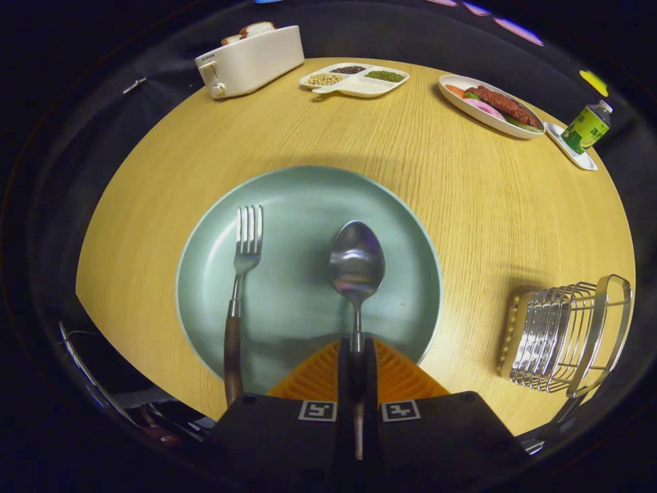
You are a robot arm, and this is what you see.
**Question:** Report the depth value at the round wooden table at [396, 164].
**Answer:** approx. 20.2 cm

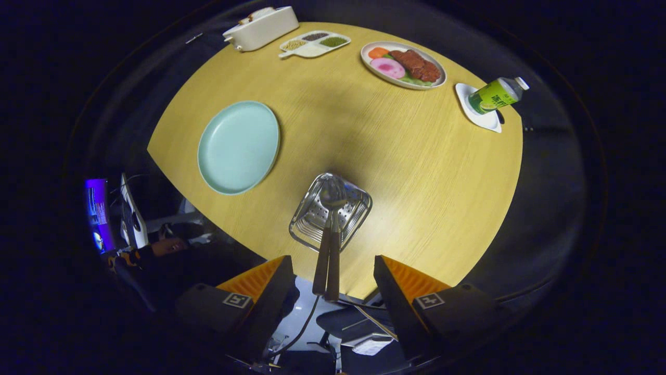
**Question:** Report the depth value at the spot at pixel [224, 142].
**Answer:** approx. 29.3 cm

